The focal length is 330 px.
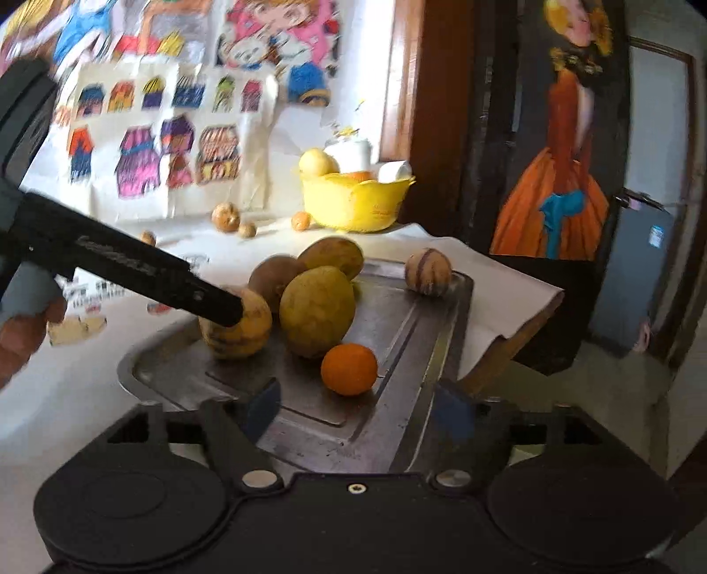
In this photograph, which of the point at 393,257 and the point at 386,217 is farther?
the point at 386,217

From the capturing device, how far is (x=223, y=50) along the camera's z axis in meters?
0.400

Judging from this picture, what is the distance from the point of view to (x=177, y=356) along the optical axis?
21.1 centimetres

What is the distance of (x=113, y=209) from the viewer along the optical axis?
0.391 m

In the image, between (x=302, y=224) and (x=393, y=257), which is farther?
(x=302, y=224)

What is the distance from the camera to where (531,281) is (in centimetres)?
44.0

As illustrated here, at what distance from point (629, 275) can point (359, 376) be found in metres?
1.759

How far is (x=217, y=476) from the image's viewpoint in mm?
52

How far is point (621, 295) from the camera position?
51.65 inches

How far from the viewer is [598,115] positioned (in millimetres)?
767

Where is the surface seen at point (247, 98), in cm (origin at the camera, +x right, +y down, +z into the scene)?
(-18.9, -35.9, 47.1)

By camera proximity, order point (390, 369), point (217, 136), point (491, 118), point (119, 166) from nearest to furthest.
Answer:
point (390, 369), point (119, 166), point (217, 136), point (491, 118)

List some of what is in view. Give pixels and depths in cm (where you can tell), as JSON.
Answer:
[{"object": "metal tray", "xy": [441, 353], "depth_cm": 22.0}, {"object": "small mandarin", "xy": [348, 368], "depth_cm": 18.2}, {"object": "long yellow fruit", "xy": [316, 311], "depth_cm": 21.2}, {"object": "purple-striped yellow melon", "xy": [239, 331]}, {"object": "yellow bowl", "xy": [358, 202], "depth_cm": 50.8}]

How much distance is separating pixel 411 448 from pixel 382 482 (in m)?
0.102

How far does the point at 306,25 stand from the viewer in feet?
1.529

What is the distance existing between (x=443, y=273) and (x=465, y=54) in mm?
642

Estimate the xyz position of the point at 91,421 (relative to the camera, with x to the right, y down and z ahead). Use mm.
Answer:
(-159, 70, 142)

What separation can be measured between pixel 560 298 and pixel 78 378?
54.8cm
